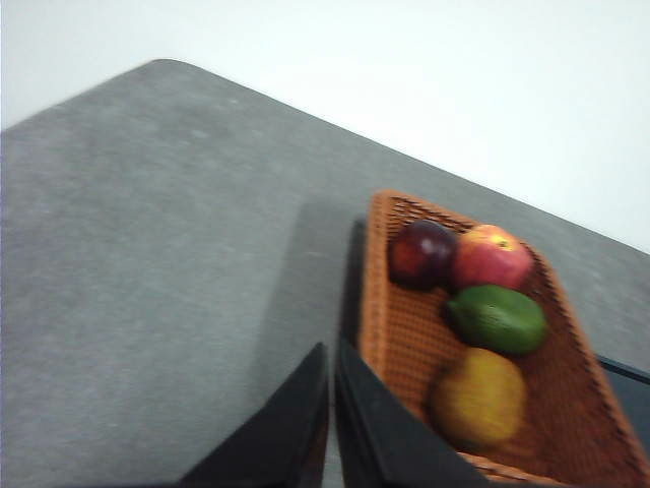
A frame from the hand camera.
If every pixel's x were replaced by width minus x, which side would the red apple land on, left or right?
left

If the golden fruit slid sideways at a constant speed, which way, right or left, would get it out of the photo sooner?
right

